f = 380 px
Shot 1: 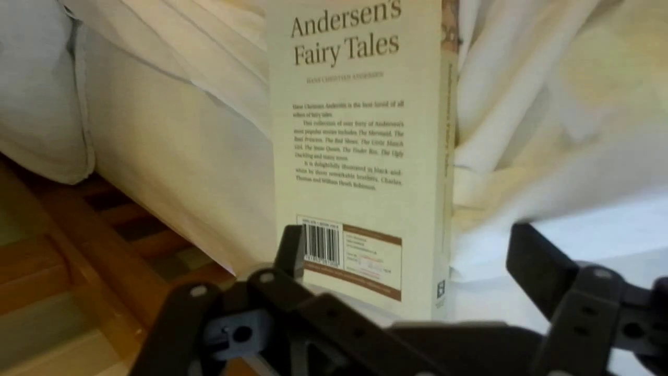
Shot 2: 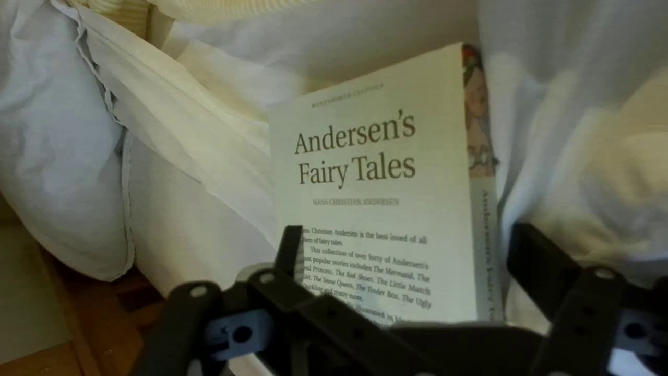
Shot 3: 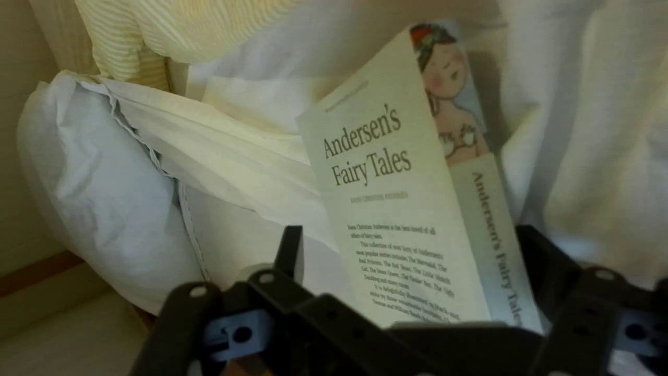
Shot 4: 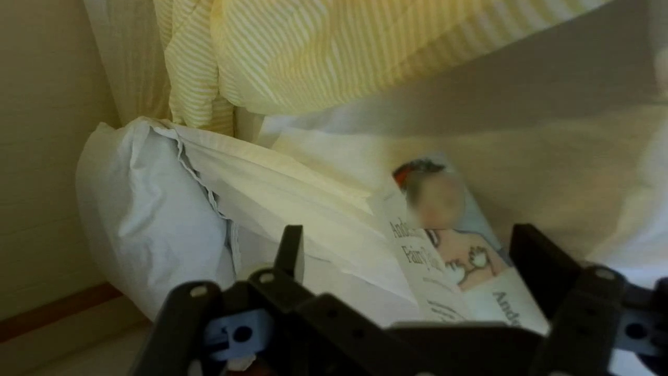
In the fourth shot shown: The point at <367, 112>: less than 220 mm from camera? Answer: no
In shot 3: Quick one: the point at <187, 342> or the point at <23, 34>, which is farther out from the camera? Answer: point at <23, 34>
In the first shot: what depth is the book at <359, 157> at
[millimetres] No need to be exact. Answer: 241
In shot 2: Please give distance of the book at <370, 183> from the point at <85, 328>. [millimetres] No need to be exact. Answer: 500
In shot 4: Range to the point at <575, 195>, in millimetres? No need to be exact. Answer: 154
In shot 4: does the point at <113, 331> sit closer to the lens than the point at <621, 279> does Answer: no
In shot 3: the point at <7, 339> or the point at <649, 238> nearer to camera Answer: point at <649, 238>
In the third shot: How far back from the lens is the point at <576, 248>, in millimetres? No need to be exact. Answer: 138
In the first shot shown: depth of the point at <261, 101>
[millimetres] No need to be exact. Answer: 320
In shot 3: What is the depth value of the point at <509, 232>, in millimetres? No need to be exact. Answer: 136
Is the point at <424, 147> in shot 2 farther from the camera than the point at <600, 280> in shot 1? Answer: yes
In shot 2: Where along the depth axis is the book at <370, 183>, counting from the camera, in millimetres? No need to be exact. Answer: 177
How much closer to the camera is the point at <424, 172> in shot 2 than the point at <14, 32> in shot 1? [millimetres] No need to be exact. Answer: 347
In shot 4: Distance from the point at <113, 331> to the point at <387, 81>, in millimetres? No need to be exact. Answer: 1324
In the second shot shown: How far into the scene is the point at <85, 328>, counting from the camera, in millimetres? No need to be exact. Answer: 496
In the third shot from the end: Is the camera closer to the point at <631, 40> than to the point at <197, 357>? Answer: no
